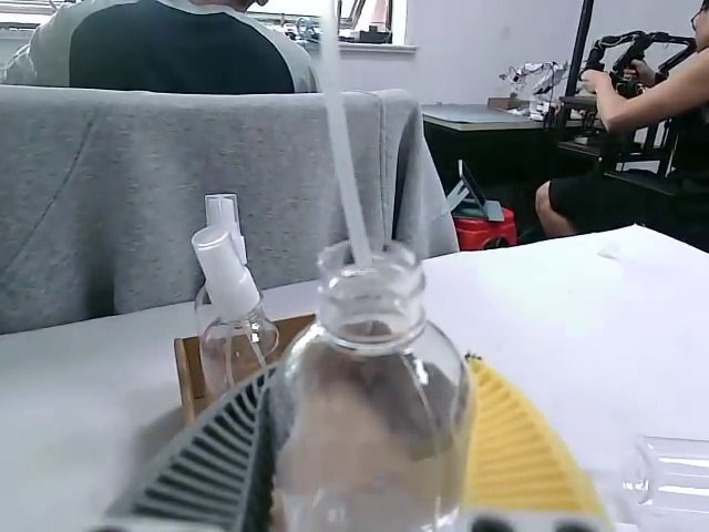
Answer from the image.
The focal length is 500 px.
I'd like the distance from the camera to the spot at (89, 239).
A. 32.4 centimetres
B. 72.0 centimetres
C. 21.7 centimetres
D. 48.3 centimetres
Answer: D. 48.3 centimetres
Seen from the camera, which is farther off, the spot at (348, 329) or the spot at (411, 28)?
A. the spot at (411, 28)
B. the spot at (348, 329)
Answer: A. the spot at (411, 28)
Which has the larger distance to the camera, the spot at (17, 334) or the spot at (242, 448)?
A. the spot at (17, 334)
B. the spot at (242, 448)
Answer: A. the spot at (17, 334)
Q: distance between the spot at (491, 308) and the spot at (242, 448)?
A. 46.6 centimetres
B. 85.4 centimetres
C. 25.4 centimetres
Answer: A. 46.6 centimetres
Has the spot at (491, 308) got more than 89 centimetres of space between it and the camera?
A. No
B. Yes
Answer: A. No
Along the viewing direction, how far away is the spot at (432, 354)?
A. 16.6 centimetres
B. 5.8 centimetres
C. 9.8 centimetres
Answer: C. 9.8 centimetres
I'm wondering how far the spot at (432, 354) is from the spot at (17, 334).
A. 5.5 centimetres
B. 11.6 centimetres
C. 52.0 centimetres
D. 24.6 centimetres
Answer: C. 52.0 centimetres
